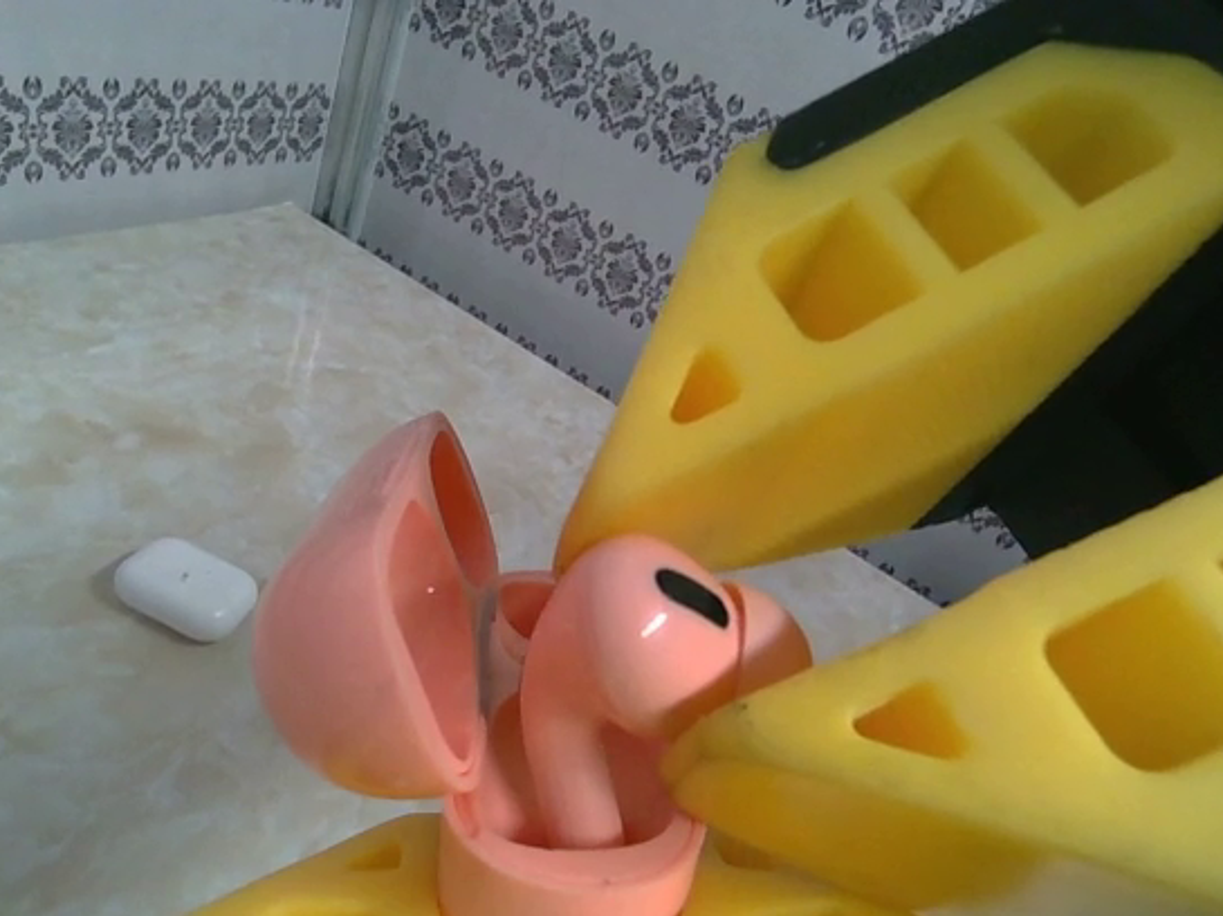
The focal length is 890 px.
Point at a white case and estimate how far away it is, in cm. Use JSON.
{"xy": [187, 589], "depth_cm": 40.1}
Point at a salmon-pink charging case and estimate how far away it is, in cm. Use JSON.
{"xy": [546, 910], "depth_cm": 6.3}
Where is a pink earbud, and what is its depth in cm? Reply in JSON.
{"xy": [620, 652], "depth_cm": 6.2}
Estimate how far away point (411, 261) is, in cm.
87.1
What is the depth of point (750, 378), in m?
0.068
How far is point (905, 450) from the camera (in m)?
0.083
